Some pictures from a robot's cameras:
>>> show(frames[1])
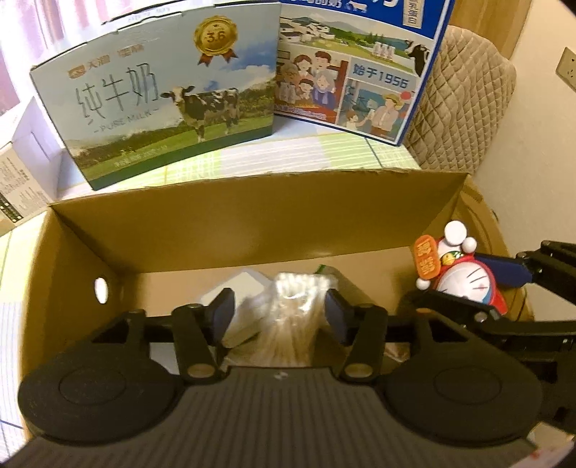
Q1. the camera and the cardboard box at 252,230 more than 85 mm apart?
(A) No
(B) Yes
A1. (B) Yes

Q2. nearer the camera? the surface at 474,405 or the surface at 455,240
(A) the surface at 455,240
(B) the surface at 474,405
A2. (B) the surface at 474,405

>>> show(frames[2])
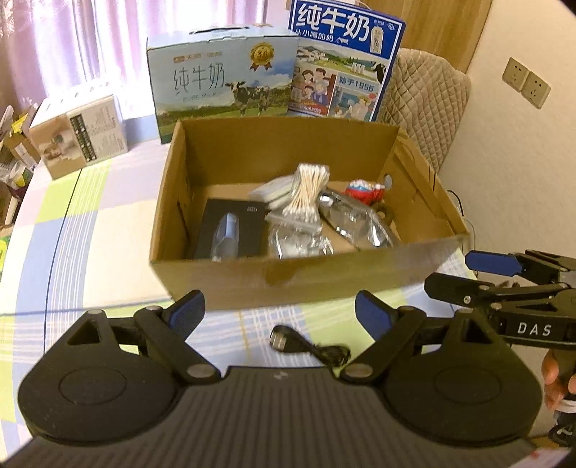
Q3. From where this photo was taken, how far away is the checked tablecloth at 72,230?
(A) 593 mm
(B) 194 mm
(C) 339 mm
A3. (C) 339 mm

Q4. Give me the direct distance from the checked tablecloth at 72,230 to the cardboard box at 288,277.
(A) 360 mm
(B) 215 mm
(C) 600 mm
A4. (A) 360 mm

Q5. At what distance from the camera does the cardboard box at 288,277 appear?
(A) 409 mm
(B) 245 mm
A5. (B) 245 mm

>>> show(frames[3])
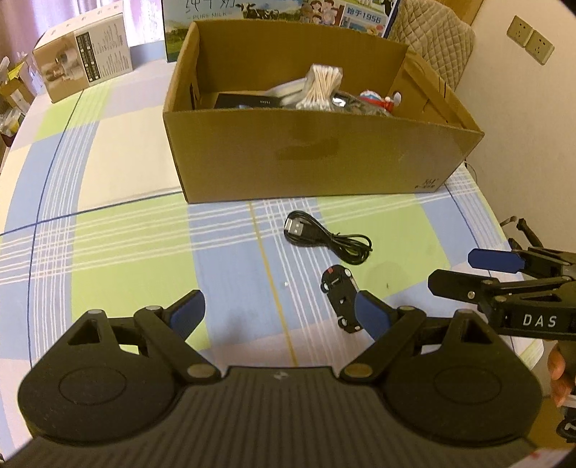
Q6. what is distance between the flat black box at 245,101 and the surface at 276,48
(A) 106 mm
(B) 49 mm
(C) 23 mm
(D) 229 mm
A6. (A) 106 mm

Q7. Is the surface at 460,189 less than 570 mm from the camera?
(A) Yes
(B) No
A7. (A) Yes

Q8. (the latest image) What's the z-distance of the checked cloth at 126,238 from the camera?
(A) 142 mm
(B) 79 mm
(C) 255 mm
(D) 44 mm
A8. (C) 255 mm

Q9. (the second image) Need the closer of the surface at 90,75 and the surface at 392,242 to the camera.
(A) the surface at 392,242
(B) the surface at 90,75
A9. (A) the surface at 392,242

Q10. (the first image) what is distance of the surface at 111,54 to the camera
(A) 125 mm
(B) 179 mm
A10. (B) 179 mm

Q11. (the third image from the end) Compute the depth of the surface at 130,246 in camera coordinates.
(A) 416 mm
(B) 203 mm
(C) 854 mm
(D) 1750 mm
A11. (B) 203 mm

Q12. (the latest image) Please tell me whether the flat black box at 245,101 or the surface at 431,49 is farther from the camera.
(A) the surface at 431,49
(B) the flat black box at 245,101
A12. (A) the surface at 431,49

